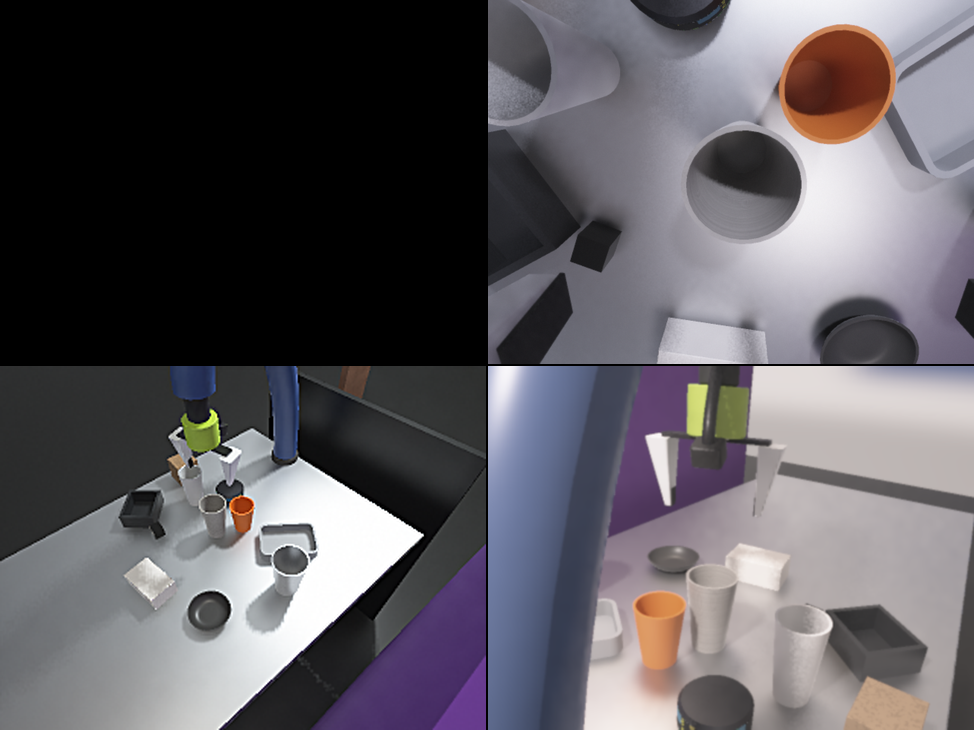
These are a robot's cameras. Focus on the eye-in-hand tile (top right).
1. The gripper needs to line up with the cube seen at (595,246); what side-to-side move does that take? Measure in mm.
left by 132 mm
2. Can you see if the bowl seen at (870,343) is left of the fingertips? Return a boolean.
false
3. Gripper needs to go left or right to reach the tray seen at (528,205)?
left
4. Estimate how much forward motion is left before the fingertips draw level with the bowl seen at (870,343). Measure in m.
0.19 m
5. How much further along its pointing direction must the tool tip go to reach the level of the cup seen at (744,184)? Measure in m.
0.17 m
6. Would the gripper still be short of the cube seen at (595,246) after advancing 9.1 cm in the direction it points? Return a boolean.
true
